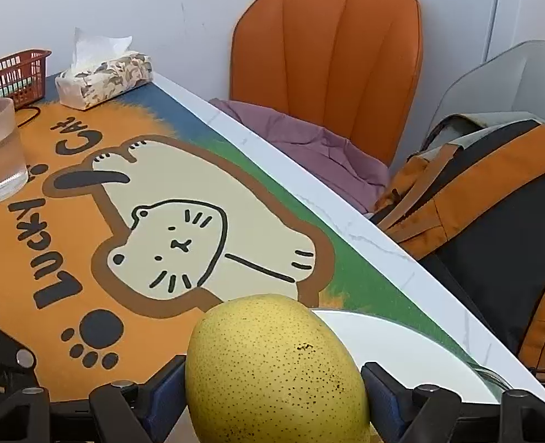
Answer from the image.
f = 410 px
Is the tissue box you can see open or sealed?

Open, with a tissue sticking out

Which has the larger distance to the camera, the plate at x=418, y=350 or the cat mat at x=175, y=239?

cat mat

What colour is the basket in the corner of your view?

The basket is red.

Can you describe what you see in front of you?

I see a speckled round fruit between my gripper's fingers above a plate, on a table decorated with a cartoon cat, with a tissue box, a basket, a chair and a bag further away.

